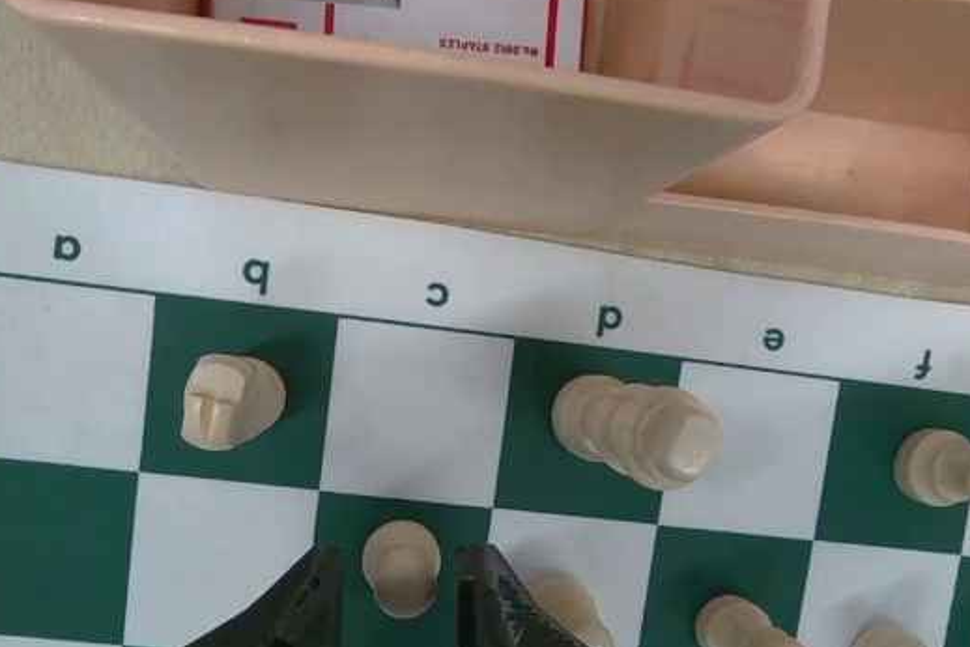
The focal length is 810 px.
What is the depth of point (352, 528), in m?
0.170
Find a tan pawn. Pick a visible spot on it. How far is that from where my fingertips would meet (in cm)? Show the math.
Where the fingertips would meet: at (408, 564), depth ~ 14.8 cm
Tan pawn: at (406, 569), depth ~ 16.1 cm
Ahead = object depth - fingertip depth = 16.1 - 14.8 = 1.3 cm
Right of the fingertips ~ -0.1 cm
Down from the fingertips ~ 0.3 cm
Distance = sqrt(ahead**2 + right**2 + down**2) = sqrt(1.3**2 + (-0.1)**2 + 0.3**2) = 1.3 cm
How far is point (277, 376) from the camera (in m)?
0.161
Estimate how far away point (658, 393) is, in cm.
12.9
